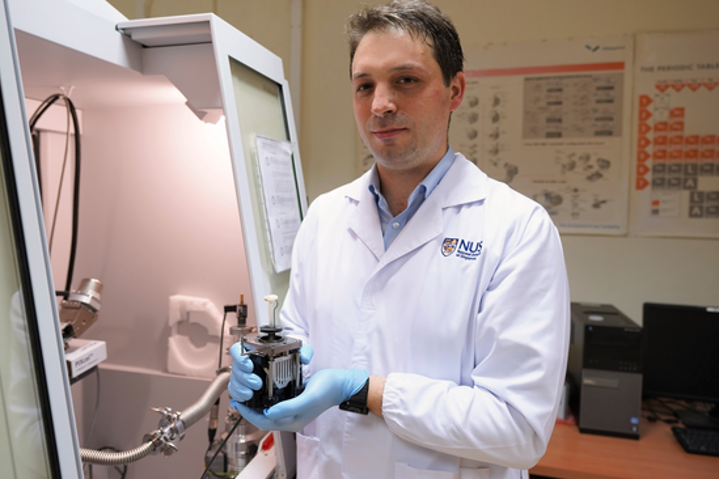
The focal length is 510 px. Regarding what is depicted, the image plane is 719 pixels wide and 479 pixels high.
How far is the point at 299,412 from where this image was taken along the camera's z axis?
3.05 feet

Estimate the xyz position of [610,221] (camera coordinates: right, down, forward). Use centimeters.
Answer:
(107, -8, 227)

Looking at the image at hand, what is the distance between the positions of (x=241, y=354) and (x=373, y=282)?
0.30 metres

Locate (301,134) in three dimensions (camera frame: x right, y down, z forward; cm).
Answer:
(-29, -53, 255)

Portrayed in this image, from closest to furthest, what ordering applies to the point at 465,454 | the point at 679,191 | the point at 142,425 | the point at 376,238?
the point at 465,454, the point at 376,238, the point at 142,425, the point at 679,191

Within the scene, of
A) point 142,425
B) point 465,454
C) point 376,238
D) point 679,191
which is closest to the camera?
point 465,454

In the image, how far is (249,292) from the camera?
184 cm

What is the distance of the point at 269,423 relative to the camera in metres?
0.97

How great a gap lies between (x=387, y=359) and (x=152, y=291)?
118 cm

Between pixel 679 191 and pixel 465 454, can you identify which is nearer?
pixel 465 454

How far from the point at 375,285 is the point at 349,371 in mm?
180

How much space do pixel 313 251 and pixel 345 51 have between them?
1.56 m

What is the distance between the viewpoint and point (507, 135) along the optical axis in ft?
7.68

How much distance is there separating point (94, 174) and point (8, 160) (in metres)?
1.40

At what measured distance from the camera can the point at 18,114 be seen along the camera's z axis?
605 mm

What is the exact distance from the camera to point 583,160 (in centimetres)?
227

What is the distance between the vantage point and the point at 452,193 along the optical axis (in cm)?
108

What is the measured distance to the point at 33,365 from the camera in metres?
0.64

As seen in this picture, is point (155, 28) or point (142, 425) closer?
point (155, 28)

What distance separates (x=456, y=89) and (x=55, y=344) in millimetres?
905

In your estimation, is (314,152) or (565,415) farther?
(314,152)

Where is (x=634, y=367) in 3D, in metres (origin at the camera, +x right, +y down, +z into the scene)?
(0.94, 0.44, 1.84)

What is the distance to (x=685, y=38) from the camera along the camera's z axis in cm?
215
